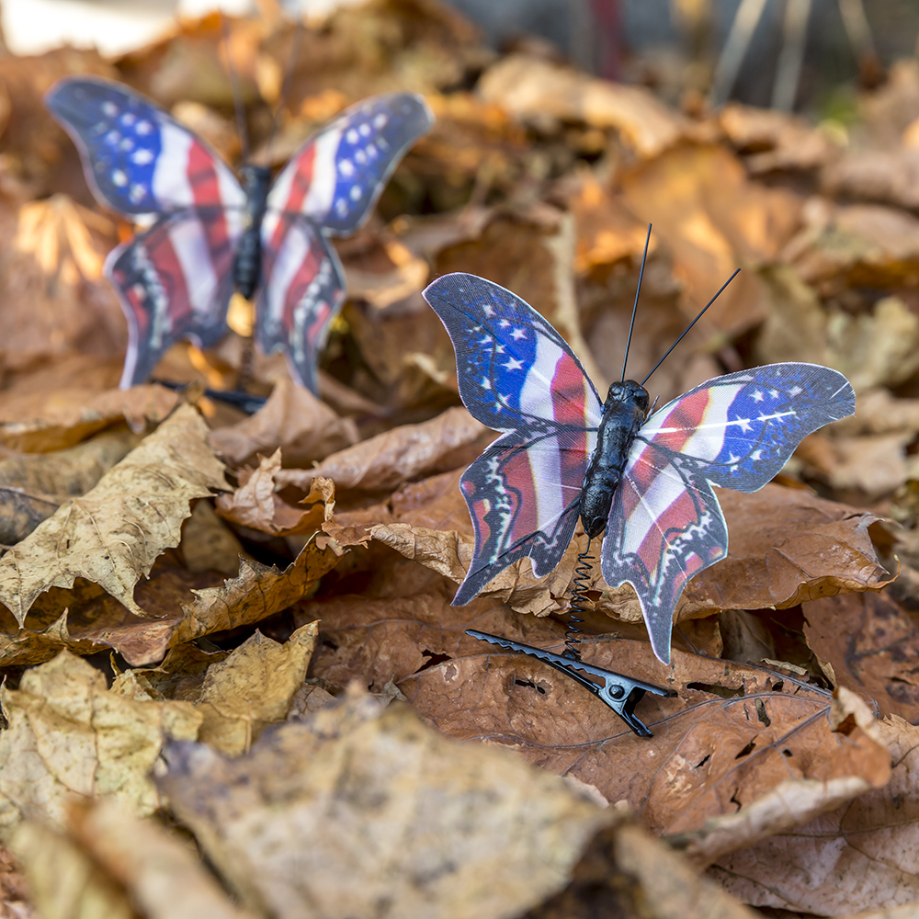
depth at the metal alligator clip near 606,693 (inches) ... 9
length of the curled dry leaf near 749,572 (inches) ... 4
object length the clip spring coil near 578,604 (inches) ... 1
